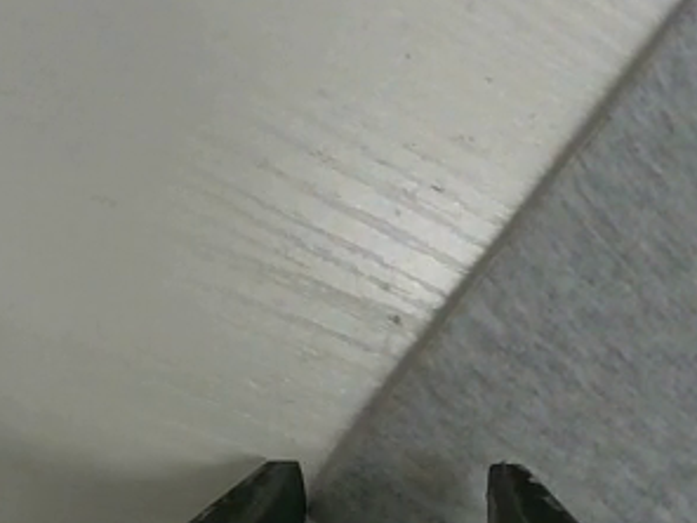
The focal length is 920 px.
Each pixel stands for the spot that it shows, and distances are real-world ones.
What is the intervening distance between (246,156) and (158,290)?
0.03m

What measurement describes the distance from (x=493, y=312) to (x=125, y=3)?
78 mm

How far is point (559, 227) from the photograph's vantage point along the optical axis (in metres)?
0.17

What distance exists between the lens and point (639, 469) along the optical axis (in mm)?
170

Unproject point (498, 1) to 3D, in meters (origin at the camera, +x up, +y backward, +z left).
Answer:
(0.045, -0.166, -0.027)

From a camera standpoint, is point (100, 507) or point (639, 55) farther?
point (639, 55)

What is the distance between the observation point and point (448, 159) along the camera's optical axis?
0.16m

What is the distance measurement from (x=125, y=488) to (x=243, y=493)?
0.03 metres

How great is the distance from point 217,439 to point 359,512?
0.090 ft

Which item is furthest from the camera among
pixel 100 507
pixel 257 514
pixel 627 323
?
pixel 627 323

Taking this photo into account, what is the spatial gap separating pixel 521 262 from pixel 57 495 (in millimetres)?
87

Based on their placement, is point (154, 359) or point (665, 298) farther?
point (665, 298)

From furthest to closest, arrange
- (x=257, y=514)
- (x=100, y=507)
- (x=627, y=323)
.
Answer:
(x=627, y=323) → (x=100, y=507) → (x=257, y=514)

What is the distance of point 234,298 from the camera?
0.494 ft

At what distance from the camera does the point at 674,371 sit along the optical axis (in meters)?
0.17

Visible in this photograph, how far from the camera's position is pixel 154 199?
148 mm

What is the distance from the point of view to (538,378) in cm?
16.5

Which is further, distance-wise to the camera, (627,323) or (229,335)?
(627,323)

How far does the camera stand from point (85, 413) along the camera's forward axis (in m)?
0.14

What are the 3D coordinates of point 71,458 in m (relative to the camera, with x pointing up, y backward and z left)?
(-0.031, -0.143, 0.043)

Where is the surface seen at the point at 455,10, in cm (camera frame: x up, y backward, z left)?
(4.3, -16.4, -1.9)

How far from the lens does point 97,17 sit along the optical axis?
147 mm

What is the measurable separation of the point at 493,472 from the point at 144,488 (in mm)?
55
